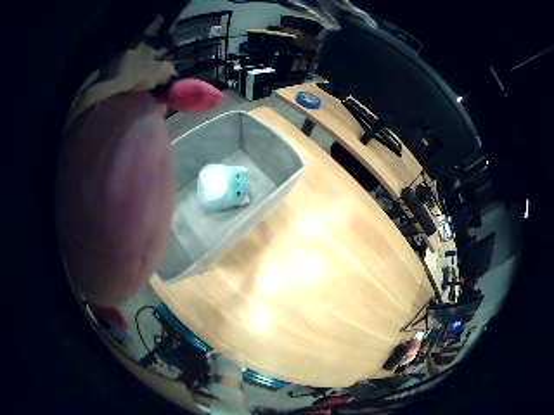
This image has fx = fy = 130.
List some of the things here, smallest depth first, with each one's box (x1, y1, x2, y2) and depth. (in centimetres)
- light blue plush toy: [197, 164, 249, 211], 26.1 cm
- clear plastic bin: [158, 111, 303, 280], 28.1 cm
- blue tape roll: [296, 92, 322, 109], 50.6 cm
- black office chair: [329, 142, 379, 192], 91.3 cm

